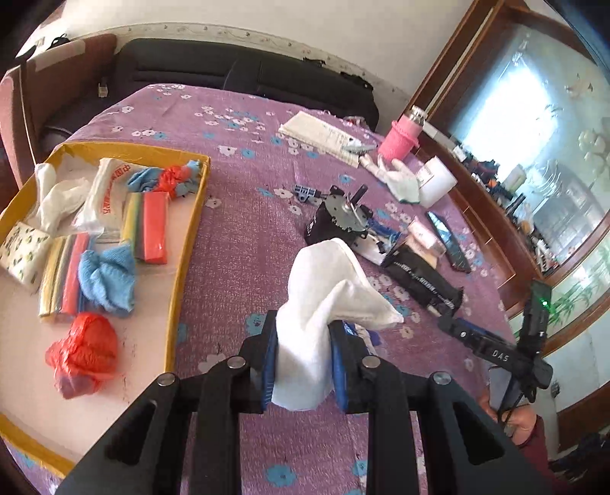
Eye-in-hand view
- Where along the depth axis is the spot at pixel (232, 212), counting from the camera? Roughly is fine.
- around 0.26 m
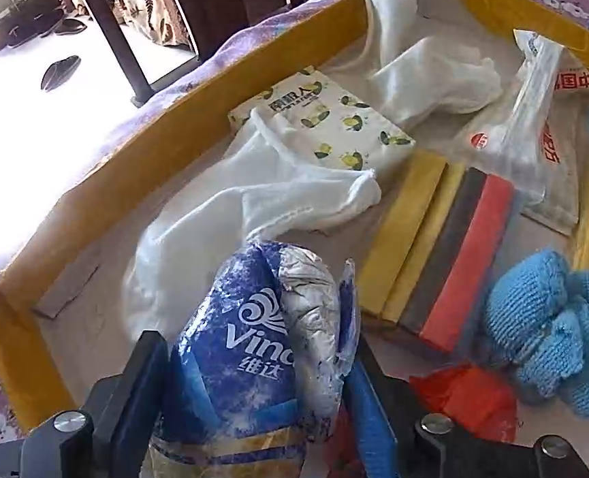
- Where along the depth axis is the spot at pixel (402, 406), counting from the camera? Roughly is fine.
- around 0.08 m
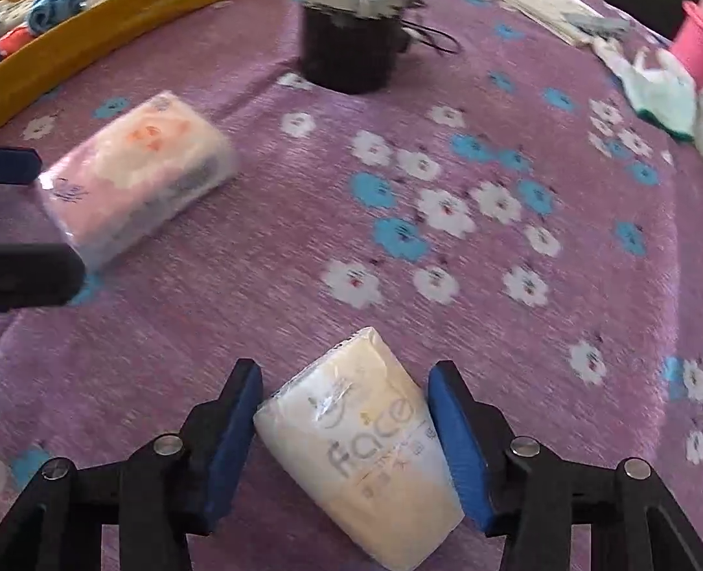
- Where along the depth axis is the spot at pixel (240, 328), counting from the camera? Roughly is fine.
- around 0.14 m
